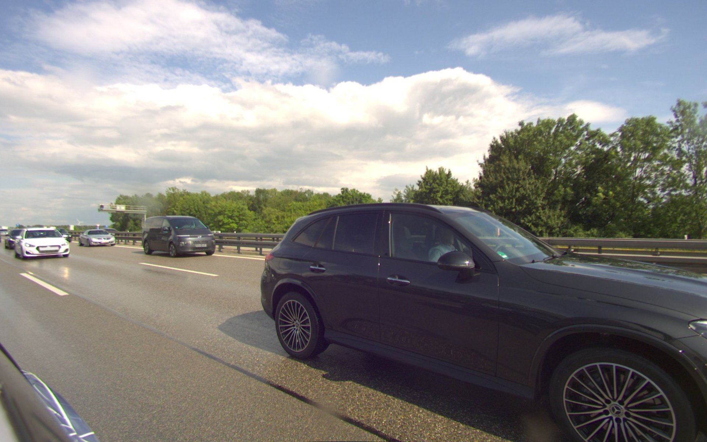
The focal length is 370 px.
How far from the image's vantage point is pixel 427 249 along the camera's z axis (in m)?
4.36

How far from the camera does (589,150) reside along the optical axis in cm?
3210

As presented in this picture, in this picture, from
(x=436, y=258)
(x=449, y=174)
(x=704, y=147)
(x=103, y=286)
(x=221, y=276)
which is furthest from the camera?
(x=449, y=174)

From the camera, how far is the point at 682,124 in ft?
88.2

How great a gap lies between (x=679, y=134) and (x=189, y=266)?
3416 cm

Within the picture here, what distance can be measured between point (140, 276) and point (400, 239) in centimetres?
926

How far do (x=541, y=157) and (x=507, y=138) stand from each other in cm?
395

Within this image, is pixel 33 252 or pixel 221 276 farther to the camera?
pixel 33 252

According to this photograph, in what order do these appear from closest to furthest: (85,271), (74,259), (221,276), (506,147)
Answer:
(221,276) < (85,271) < (74,259) < (506,147)

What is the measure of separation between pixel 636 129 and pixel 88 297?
123 feet

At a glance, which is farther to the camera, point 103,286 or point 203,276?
point 203,276

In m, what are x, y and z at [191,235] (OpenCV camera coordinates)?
(-7.46, 0.71, 17.47)

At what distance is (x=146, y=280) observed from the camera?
978 centimetres

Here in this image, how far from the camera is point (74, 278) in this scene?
10820 mm

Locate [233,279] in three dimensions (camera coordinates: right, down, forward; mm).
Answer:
(-3080, 1569, 9867)

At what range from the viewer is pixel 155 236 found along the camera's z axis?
18.5 metres

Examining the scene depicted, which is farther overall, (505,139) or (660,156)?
(505,139)

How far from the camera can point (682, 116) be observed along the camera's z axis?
27.1 meters

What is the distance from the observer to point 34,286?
9302 mm

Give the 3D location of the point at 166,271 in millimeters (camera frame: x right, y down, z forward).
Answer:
(-5873, 1634, 11894)

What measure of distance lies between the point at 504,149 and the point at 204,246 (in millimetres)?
30209

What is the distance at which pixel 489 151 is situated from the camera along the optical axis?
40639 millimetres

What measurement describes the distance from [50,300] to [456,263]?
7913 mm
